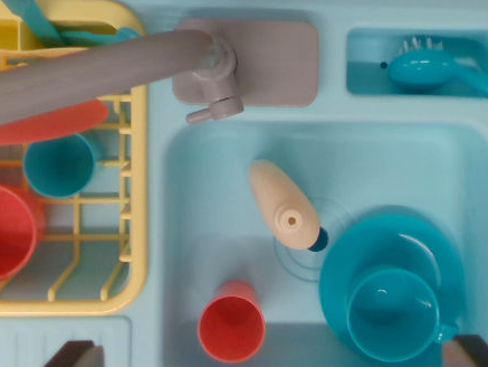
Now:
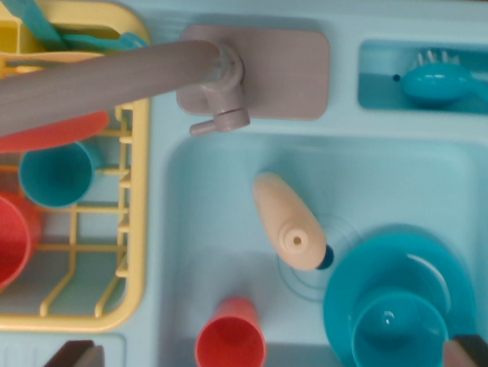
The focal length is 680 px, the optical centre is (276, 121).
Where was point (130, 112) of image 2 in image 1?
[128, 104]
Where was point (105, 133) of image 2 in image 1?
[104, 126]
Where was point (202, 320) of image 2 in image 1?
[204, 302]
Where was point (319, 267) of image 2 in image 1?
[315, 249]
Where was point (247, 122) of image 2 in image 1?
[241, 109]
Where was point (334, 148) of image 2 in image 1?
[326, 134]
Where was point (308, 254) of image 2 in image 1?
[303, 234]
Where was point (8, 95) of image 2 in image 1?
[17, 84]
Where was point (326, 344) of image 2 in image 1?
[323, 321]
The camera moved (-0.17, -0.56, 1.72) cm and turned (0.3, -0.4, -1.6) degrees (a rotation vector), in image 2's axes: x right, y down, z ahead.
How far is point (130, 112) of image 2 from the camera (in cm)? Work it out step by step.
In image 1: (128, 104)
Lens distortion: small
With the camera's turn undone = (128, 104) rotated by (-0.3, 0.4, 1.6) degrees = (133, 104)
Disparity in y = 104 − 112 = -8 px, too small to triangulate
Estimated depth ≈ 42.2 cm
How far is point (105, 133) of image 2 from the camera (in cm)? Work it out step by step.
In image 1: (104, 126)
Lens distortion: small
With the camera's turn undone = (104, 126) rotated by (-0.3, 0.4, 1.6) degrees = (109, 125)
Disparity in y = 125 − 133 = -8 px, too small to triangulate
Estimated depth ≈ 43.9 cm
